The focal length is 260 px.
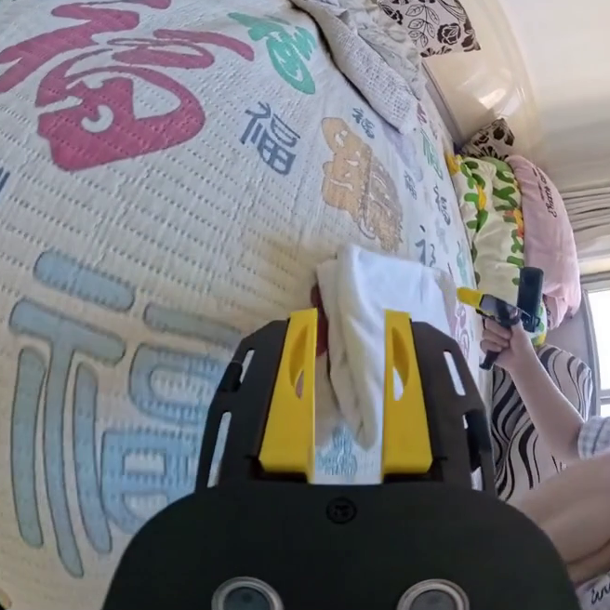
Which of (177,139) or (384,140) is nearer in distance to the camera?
(177,139)

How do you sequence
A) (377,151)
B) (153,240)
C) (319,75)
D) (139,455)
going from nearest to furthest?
(139,455) < (153,240) < (319,75) < (377,151)

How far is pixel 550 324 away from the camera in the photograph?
898 millimetres

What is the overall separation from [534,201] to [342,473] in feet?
4.867

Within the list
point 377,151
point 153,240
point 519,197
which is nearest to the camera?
point 153,240

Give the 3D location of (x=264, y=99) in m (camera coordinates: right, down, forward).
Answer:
(-0.051, -0.214, 0.224)

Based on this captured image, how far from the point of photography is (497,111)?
1082mm

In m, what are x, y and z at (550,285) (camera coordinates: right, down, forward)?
(1.114, -0.094, 0.844)

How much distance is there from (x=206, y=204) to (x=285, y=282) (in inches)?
3.41

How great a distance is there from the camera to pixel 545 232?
2.819 ft

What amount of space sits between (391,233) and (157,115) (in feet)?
1.093

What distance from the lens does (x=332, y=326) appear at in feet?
0.748

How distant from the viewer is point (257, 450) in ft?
0.215

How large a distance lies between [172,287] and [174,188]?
0.067 m

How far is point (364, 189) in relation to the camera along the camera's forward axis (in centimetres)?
33.9

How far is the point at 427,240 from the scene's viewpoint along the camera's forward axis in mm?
489

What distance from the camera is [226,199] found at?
0.605 feet

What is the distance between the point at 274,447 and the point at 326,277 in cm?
18.1

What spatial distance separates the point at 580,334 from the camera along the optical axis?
931 millimetres

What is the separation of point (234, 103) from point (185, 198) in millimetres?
118

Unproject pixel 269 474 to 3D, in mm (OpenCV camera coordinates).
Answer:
(-11, 46, 62)

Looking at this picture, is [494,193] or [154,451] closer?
[154,451]

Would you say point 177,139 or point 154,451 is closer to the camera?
point 154,451
